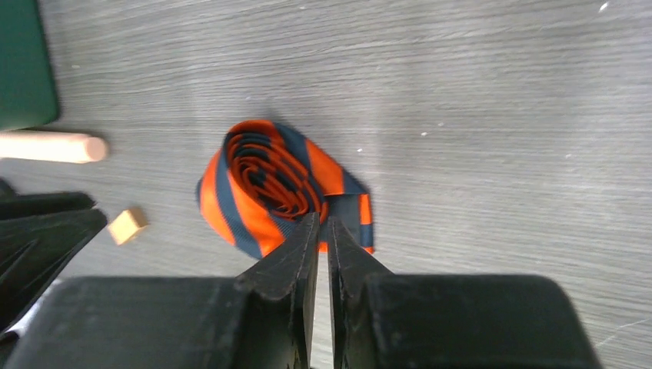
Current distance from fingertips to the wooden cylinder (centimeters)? About 35.2 cm straight-line.
